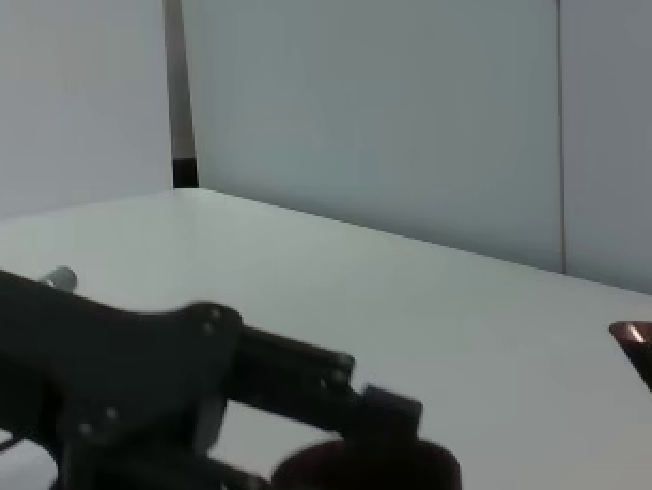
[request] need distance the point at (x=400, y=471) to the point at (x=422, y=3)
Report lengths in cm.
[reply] Approximately 49.1 centimeters.
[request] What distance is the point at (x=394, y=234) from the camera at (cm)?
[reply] Approximately 85.0 centimeters.
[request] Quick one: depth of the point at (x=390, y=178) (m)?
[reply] Approximately 0.864 meters.
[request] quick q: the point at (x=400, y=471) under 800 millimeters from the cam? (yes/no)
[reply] Yes.
